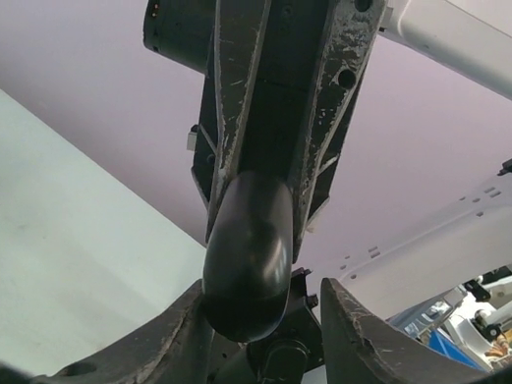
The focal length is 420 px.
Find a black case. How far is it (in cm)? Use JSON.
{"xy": [249, 255], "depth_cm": 11.7}
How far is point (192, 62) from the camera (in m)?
0.270
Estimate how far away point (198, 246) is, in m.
0.631
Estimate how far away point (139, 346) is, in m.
0.088
